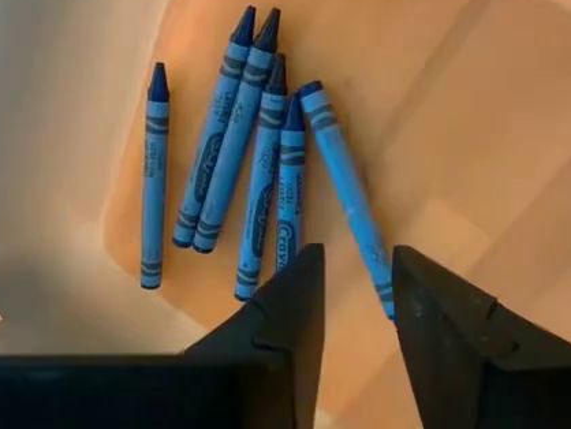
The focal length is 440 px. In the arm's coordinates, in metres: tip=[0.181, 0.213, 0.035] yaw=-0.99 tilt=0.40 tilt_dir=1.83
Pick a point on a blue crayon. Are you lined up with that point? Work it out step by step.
Blue crayon: at (241, 38)
Spot straight below the gripper: (396, 218)
Error right in the image ~ -0.049 m
Error up in the image ~ 0.058 m
Image right, in the arm's axes = (cos(yaw), sin(yaw)) = (cos(-0.99), sin(-0.99)) = (0.549, -0.836)
Image up, in the arm's axes = (-sin(yaw), cos(yaw)) = (0.836, 0.549)
Move = error right * image right + error up * image up = -0.049 * (0.549, -0.836) + 0.058 * (0.836, 0.549) = (0.022, 0.073) m
New position = tip + move = (0.181, 0.213) + (0.022, 0.073) = (0.203, 0.286) m
Distance to move = sqrt(0.022**2 + 0.073**2) = 0.076 m
Lined up (within 0.02 m)? 0.076 >= 0.02, so no
